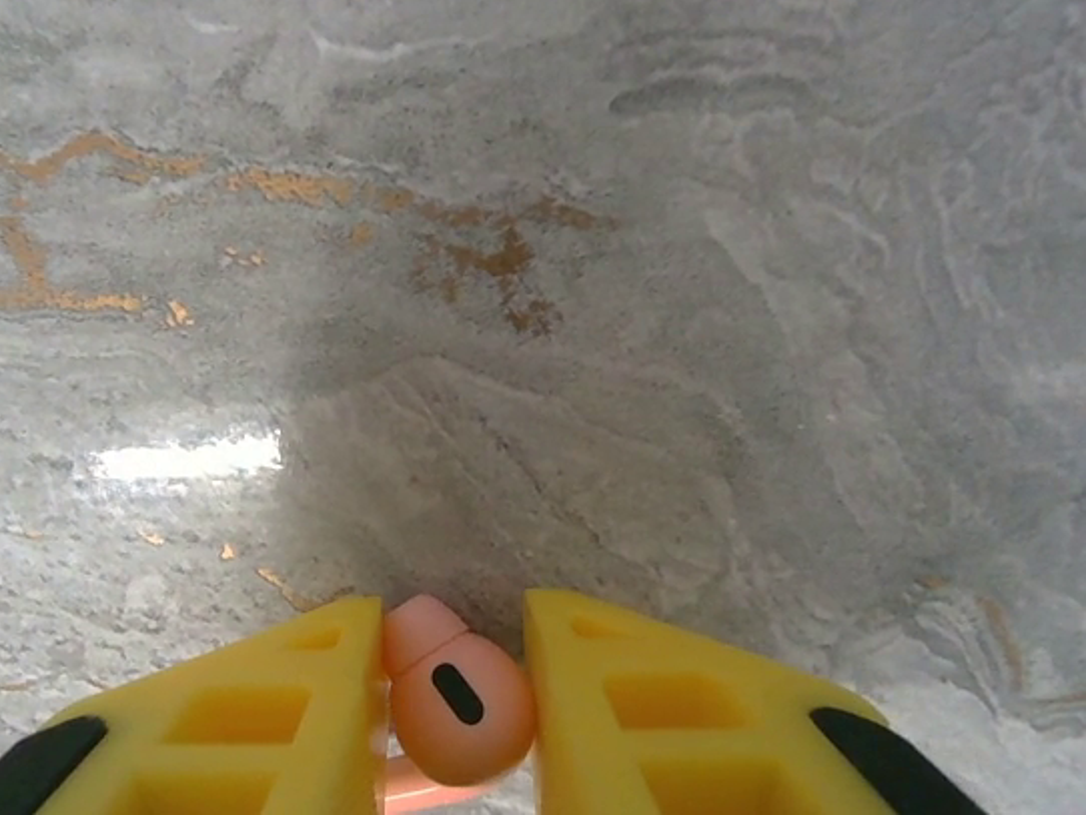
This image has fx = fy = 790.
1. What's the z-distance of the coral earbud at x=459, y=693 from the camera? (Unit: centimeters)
~8.3 cm
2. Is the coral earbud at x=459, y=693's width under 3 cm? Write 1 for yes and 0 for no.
1
